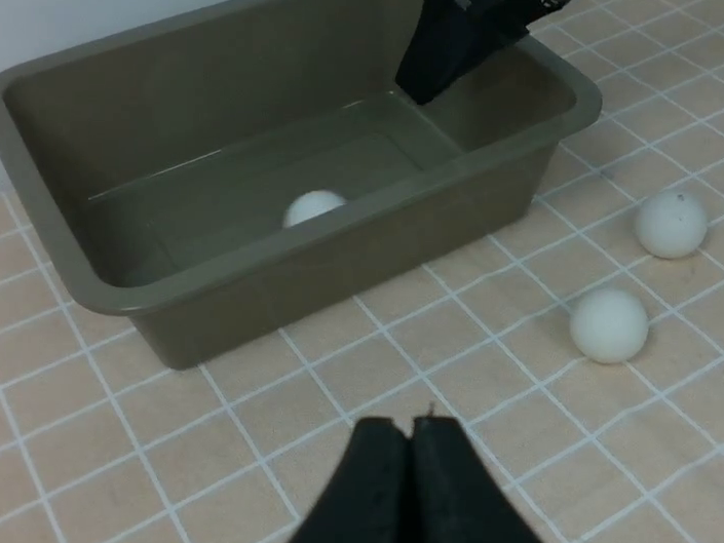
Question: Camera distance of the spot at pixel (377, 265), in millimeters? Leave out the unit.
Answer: 521

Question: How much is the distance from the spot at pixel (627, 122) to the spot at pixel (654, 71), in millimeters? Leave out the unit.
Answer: 77

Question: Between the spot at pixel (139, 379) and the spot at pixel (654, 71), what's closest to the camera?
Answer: spot at pixel (139, 379)

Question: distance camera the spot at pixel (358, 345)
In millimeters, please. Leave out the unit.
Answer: 520

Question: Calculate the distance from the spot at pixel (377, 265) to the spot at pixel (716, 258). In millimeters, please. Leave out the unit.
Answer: 213

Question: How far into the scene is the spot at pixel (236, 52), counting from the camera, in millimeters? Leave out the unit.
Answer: 607

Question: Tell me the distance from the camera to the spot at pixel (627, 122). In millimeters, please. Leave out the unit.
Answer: 671

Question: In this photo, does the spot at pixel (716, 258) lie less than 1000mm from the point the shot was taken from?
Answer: yes

